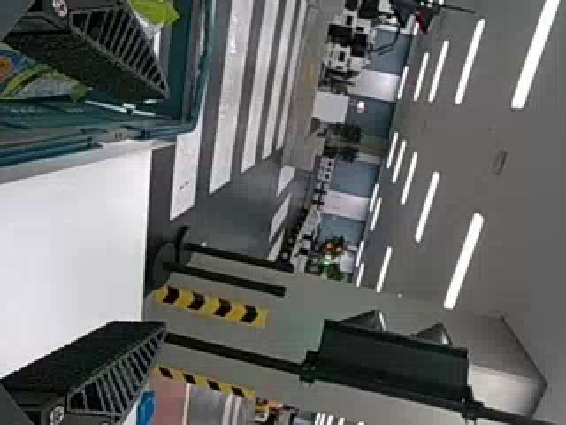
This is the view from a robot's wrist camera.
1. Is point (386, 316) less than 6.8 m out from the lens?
yes
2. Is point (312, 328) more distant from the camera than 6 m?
no
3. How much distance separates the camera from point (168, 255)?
2.76 m
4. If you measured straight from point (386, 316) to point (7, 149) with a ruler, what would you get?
2.98 m
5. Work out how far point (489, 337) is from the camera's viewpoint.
2.80 m
